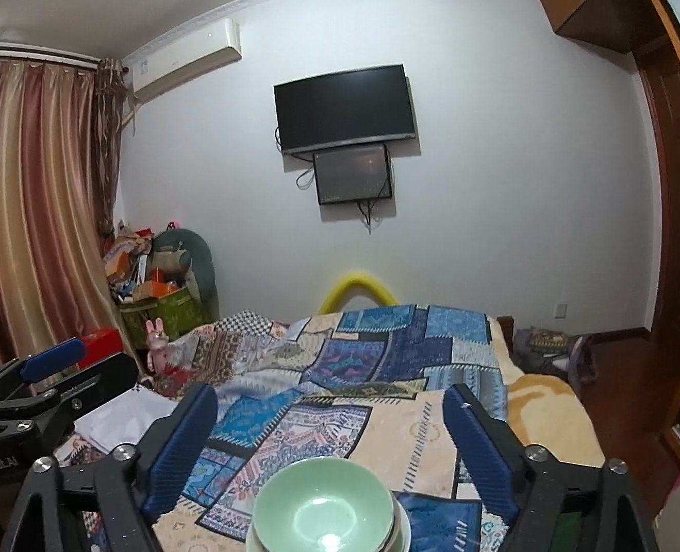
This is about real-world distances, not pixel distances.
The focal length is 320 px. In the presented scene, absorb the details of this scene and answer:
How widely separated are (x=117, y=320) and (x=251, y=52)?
72.76 inches

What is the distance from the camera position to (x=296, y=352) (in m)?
0.976

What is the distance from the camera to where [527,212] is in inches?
60.47

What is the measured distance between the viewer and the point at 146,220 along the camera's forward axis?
197.2 cm

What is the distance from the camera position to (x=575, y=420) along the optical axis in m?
0.371

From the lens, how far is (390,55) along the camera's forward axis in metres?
1.475

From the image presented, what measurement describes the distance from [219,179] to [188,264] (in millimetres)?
557

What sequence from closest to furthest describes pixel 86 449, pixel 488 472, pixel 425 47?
pixel 488 472 < pixel 86 449 < pixel 425 47

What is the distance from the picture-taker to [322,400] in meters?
0.611

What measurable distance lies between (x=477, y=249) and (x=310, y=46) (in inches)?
60.35

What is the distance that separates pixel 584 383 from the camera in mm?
1232

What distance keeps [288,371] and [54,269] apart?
1.606 meters

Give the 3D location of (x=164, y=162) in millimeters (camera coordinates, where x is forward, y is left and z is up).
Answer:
(1858, 1188, 806)

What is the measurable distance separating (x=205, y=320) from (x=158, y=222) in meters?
0.792

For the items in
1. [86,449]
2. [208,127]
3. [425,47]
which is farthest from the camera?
[208,127]

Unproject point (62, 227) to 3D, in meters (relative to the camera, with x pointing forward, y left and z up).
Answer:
(1.338, 1.623, 0.340)

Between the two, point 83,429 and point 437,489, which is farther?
point 83,429

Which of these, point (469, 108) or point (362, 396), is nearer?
point (362, 396)

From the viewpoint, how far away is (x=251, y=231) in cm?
185.3

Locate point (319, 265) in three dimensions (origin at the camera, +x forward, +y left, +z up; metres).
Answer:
(1.827, 0.118, 0.061)

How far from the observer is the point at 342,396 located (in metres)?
0.617

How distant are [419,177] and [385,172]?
0.194m

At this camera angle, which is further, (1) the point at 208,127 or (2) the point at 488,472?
(1) the point at 208,127
